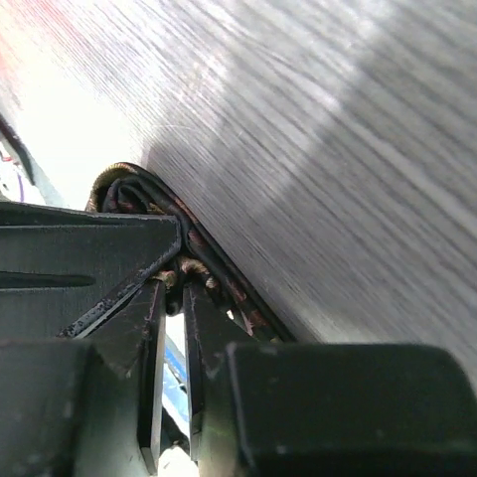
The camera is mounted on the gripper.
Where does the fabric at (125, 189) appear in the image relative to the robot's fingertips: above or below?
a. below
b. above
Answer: b.
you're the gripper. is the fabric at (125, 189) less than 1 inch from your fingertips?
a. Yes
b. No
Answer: b.
